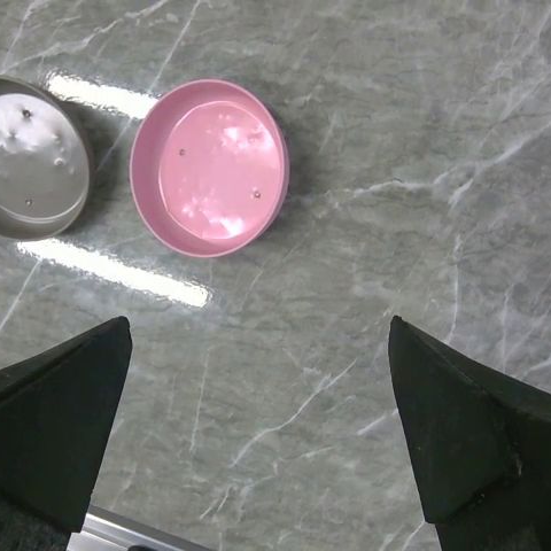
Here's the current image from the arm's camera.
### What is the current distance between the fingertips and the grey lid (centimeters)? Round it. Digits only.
28

